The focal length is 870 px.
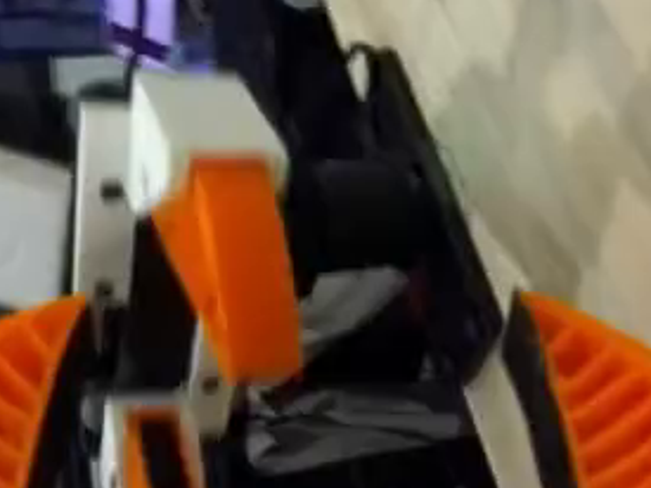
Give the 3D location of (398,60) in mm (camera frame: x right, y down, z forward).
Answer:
(41, -103, 497)

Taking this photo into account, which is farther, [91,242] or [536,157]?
[536,157]

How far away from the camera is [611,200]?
0.320 m

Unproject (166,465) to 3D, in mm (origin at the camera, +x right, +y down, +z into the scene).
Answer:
(-57, 80, 307)

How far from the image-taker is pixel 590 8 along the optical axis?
32.0cm

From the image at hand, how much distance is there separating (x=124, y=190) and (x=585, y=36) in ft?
0.579

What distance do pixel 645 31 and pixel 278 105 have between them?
1.792ft

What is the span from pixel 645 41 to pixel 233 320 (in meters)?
0.176

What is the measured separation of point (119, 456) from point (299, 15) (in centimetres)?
58.1

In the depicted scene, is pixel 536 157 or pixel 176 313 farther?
pixel 536 157

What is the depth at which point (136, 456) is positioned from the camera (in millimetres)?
309

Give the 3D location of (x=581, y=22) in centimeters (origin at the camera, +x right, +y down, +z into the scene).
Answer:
(9.3, -8.1, 32.7)

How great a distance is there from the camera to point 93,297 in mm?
293

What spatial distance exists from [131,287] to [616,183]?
0.579ft

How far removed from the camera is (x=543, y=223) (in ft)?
1.210

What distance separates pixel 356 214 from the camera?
1.442 ft

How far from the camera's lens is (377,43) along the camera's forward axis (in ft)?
1.741

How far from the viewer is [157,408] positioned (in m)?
0.327

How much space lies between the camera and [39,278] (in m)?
0.308

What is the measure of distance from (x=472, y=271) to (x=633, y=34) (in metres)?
0.156

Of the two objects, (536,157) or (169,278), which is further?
(536,157)
